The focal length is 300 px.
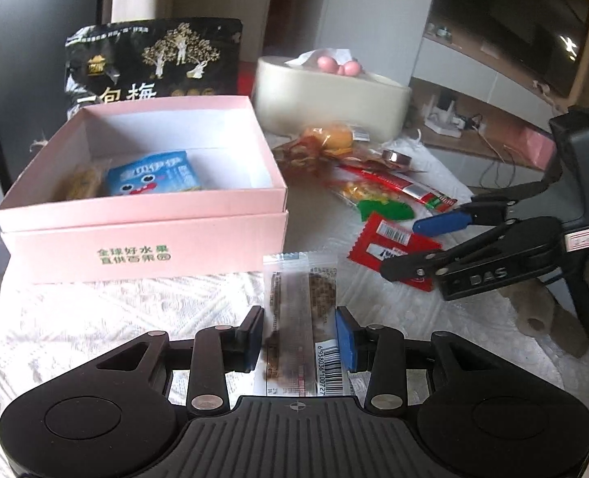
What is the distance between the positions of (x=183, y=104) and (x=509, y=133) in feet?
7.724

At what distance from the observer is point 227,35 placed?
317mm

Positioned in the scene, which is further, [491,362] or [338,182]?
[338,182]

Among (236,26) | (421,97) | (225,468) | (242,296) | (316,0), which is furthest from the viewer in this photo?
(421,97)

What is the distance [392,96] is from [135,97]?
35.3 cm

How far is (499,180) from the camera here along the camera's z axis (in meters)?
1.653

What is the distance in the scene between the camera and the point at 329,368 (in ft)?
0.401

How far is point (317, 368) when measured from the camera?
0.123 meters

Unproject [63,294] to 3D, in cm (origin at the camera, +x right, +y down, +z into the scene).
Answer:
(-16.1, 3.8, 16.5)

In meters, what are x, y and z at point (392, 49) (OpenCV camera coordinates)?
(0.384, -0.751, 0.992)

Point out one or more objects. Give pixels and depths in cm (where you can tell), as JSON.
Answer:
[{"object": "clear-wrapped brown snack bar", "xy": [302, 293]}, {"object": "cream tissue box", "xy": [332, 94], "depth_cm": 37.4}, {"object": "open pink box", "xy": [145, 232], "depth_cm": 16.5}, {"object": "black bag", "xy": [153, 66], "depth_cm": 30.8}, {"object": "blue packet", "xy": [153, 173], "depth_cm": 25.8}, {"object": "yellowish snack", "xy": [82, 180], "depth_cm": 22.5}]

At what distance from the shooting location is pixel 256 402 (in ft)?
0.201

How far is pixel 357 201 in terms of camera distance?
0.288 metres

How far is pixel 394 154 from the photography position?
36.8cm

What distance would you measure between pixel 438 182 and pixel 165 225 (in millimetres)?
361

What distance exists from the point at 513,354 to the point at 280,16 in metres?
1.358

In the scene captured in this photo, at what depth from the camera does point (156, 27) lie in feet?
0.907

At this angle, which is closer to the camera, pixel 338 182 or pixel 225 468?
pixel 225 468
